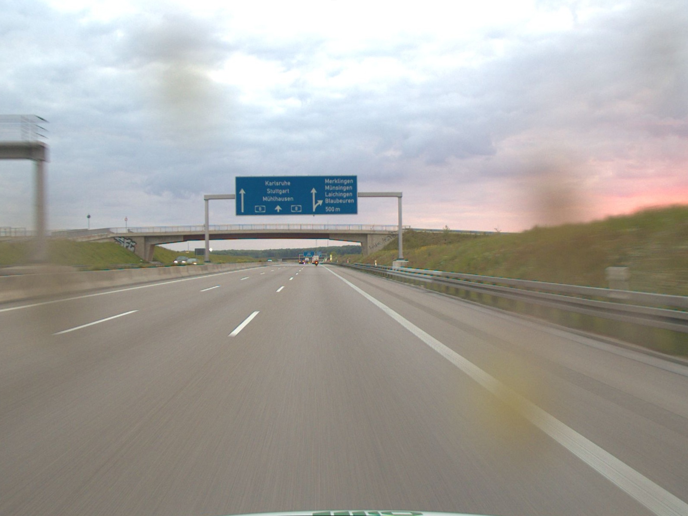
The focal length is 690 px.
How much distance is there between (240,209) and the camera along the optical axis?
73.0 meters

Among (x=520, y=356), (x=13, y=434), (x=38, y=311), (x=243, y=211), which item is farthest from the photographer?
(x=243, y=211)

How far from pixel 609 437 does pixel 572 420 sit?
2.26 ft

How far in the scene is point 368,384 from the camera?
28.1ft

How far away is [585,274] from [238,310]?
41.9 feet

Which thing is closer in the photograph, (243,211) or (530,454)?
(530,454)

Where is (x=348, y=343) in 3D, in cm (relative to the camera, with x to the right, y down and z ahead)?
(7, 149, 1265)

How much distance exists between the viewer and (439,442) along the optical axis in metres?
5.90

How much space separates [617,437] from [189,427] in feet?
12.5

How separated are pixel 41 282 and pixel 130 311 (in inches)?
300

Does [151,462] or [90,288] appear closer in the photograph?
[151,462]

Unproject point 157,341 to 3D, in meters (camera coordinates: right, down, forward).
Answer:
(-3.47, 1.47, 12.84)

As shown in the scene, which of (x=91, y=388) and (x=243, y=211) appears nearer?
(x=91, y=388)

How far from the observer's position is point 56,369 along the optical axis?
31.0 feet

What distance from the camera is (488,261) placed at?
1616 inches

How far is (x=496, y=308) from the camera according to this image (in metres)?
21.4

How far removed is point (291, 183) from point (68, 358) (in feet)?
208

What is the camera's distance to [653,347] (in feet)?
39.3

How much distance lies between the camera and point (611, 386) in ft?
28.2

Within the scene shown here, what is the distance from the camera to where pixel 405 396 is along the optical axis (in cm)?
778

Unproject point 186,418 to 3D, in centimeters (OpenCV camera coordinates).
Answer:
(-151, 147, 664)

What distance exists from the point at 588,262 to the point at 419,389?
64.0ft

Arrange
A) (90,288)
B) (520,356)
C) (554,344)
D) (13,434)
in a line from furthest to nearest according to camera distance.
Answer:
(90,288) > (554,344) > (520,356) > (13,434)
